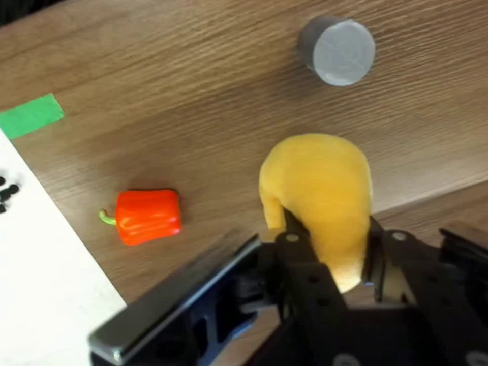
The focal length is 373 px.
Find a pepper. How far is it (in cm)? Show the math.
Location: (149, 215)
Endpoints: (135, 189), (148, 241)
Span in pixels = √((148 - 135)² + (241 - 189)²) = 54 px
True span ≈ 5.2 cm
Distance from the camera = focal length × true span / span in pixels = 373 × 5.2 / 54 = 35.9 cm
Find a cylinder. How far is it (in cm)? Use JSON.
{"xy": [344, 53], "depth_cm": 24.9}
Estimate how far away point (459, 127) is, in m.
0.35
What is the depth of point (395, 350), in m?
0.08
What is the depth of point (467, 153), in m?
0.37
